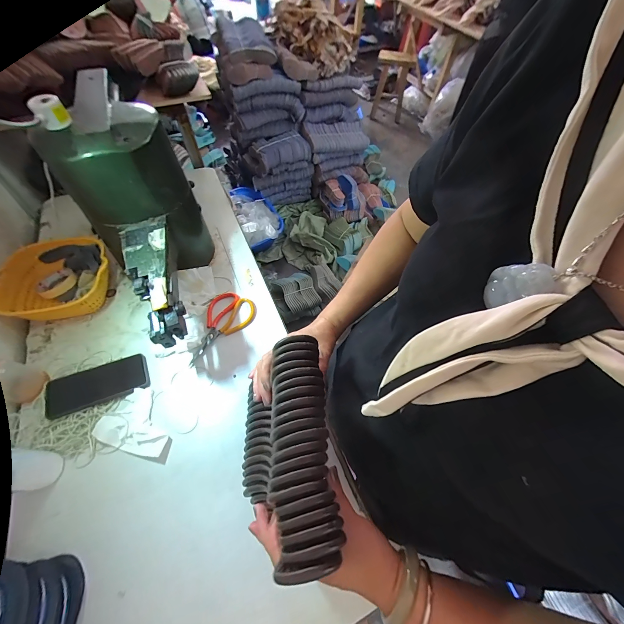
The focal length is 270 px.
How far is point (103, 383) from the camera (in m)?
0.51
